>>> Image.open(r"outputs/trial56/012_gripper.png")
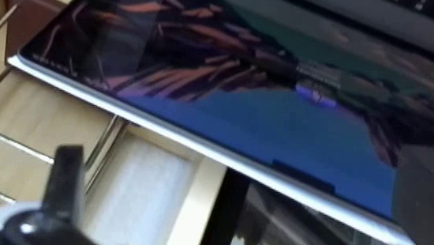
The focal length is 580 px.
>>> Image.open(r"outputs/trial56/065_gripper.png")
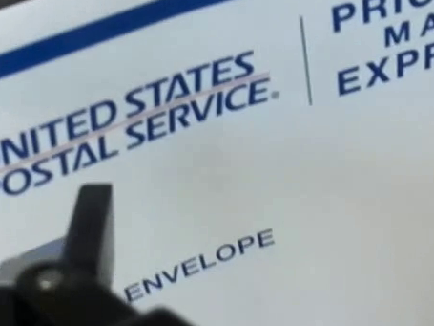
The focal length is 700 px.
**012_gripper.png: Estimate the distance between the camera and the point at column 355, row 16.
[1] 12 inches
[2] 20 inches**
2

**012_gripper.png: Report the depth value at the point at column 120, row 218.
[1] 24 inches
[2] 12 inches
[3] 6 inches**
1

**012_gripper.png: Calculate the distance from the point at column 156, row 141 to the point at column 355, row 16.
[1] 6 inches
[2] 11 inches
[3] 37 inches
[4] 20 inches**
2

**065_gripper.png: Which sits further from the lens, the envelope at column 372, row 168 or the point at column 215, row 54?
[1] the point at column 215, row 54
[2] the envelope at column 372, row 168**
2

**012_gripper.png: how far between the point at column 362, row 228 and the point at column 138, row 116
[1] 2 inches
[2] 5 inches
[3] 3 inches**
2

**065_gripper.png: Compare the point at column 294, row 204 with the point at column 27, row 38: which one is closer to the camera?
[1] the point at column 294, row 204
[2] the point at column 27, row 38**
2

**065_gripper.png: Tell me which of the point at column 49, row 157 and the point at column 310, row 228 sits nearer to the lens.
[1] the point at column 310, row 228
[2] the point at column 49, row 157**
2

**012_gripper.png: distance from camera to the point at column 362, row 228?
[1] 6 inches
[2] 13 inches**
2

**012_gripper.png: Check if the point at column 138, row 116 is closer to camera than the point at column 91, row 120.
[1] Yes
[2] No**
1

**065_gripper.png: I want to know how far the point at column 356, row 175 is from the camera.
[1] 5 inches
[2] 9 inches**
2

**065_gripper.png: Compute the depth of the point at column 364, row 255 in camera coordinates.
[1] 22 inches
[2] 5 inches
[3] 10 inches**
3

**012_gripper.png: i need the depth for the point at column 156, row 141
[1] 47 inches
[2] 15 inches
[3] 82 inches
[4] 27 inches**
4

